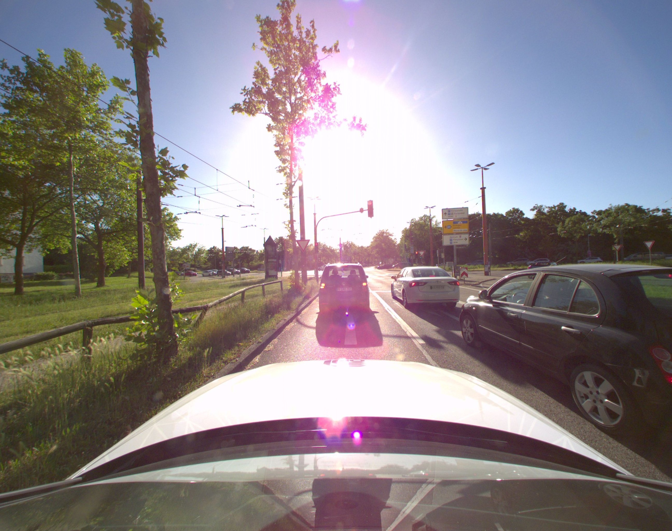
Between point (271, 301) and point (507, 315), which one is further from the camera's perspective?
point (271, 301)

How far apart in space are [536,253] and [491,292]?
235ft

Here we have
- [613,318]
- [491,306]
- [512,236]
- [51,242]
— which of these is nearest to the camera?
[613,318]

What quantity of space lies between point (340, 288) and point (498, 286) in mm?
4811

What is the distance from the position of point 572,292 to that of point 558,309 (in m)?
0.27

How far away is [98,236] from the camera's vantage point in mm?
26668

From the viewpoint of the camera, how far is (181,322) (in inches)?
151

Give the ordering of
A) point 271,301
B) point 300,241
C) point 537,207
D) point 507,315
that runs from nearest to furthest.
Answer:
point 507,315 → point 271,301 → point 300,241 → point 537,207

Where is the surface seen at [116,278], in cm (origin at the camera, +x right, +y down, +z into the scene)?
(-3783, 249, 4245)

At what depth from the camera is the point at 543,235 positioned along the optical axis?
61.3m

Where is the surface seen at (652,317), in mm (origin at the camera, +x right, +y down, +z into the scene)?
(2673, 453, 2158)

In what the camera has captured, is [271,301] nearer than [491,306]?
No

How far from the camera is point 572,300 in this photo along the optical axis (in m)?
3.10

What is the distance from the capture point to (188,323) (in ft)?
12.7

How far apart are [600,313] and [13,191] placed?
1478 inches

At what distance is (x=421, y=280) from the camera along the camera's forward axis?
8.21 meters

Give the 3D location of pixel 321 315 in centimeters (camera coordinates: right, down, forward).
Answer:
(-60, 158, 784)

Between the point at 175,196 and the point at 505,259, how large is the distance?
75.0 metres

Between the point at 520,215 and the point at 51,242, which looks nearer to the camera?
the point at 51,242

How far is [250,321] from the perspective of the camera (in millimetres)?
5350

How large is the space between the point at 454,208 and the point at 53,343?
24.0 meters

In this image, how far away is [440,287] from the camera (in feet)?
26.9

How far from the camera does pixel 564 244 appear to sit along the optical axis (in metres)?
58.2
